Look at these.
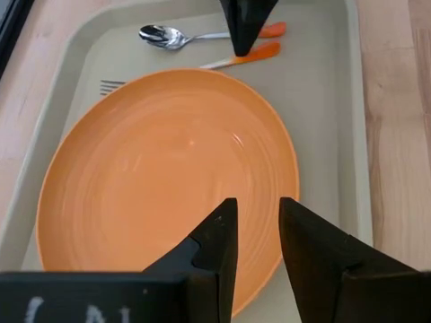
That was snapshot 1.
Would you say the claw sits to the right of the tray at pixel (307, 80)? Nope
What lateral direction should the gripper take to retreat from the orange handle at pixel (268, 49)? left
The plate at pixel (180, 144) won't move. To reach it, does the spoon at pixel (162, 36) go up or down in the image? down
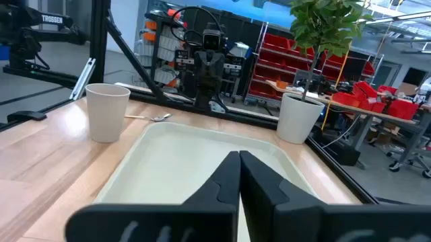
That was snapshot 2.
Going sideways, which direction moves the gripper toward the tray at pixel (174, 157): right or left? left
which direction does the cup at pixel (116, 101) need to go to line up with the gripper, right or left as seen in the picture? right
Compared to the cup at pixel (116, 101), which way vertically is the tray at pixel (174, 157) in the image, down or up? down
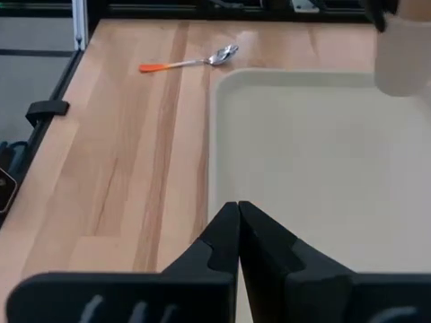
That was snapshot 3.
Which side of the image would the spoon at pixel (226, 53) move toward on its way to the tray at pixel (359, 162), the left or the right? right
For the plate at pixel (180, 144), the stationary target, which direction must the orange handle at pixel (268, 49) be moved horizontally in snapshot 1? left
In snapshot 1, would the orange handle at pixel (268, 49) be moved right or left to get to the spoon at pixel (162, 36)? left
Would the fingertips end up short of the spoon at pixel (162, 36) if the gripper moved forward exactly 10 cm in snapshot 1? Yep
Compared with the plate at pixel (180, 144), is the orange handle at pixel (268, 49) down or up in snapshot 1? up
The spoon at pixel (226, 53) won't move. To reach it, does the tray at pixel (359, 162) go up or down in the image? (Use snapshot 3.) up
